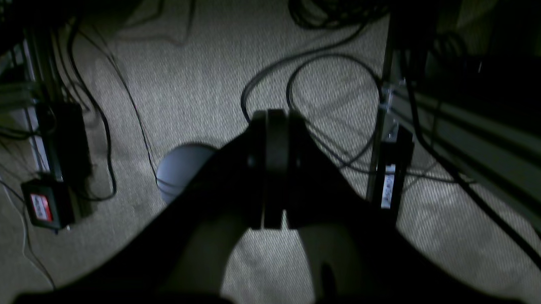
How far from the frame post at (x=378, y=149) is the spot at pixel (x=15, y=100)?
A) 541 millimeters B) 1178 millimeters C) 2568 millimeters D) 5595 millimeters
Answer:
B
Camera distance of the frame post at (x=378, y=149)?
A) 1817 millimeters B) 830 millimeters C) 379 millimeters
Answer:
B
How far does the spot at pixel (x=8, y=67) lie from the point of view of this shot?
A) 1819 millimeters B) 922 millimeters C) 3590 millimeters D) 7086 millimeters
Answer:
B
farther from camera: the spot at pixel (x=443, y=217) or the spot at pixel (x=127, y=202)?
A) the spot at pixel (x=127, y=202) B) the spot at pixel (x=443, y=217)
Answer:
A
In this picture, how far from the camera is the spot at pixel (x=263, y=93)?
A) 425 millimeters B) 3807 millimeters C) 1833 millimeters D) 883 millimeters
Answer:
D
